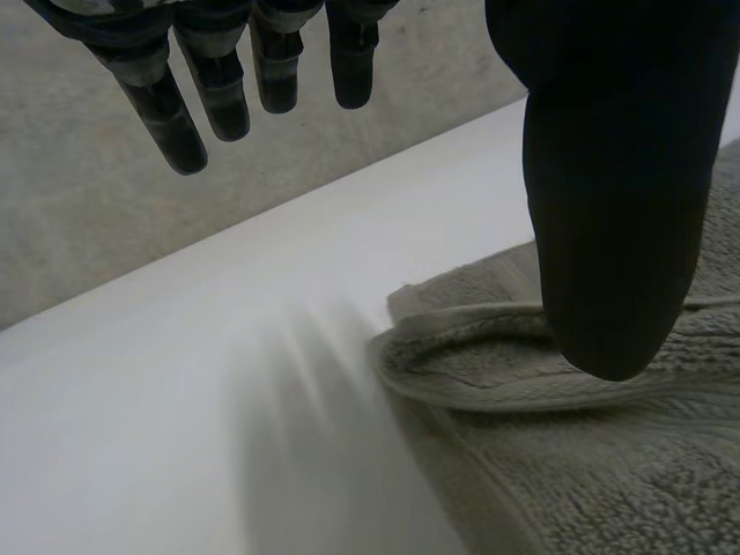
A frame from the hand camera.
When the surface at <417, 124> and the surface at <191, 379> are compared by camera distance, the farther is the surface at <417, 124>.
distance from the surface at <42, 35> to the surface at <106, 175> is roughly 6 inches
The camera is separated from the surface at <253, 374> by 12 inches.
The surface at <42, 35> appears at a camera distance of 19 inches.
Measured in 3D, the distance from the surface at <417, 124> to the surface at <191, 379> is 20 inches.
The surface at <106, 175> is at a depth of 22 inches.
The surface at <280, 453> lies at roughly 9 inches from the camera.
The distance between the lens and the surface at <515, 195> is 16 inches.
